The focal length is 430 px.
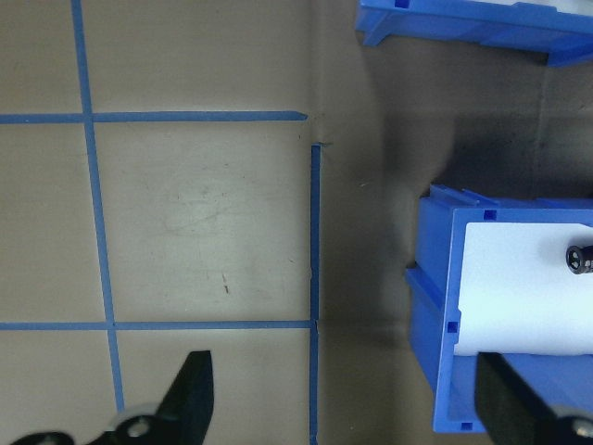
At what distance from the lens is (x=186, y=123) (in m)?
0.46

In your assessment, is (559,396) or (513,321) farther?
(513,321)

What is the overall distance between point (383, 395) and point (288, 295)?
17.5cm

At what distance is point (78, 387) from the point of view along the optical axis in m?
0.53

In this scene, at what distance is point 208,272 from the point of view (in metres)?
0.49

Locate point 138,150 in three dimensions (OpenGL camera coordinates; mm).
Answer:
(-174, 78, -462)

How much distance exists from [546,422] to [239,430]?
50.4 cm

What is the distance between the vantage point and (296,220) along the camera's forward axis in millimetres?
479

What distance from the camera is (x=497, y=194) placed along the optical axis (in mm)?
473

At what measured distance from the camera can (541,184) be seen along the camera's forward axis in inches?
18.52

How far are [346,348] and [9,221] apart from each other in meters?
0.41

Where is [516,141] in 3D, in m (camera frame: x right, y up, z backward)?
(0.232, 0.088, -0.460)

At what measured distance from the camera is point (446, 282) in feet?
1.18

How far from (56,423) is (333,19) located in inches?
22.78

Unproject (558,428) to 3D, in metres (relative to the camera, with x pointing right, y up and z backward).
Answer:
(0.062, -0.049, -0.102)

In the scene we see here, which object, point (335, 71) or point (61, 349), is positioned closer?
point (335, 71)

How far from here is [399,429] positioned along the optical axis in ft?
1.77

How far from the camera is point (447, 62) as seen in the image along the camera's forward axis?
1.450 feet

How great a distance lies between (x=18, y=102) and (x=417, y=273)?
0.46m

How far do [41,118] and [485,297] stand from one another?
0.52 m
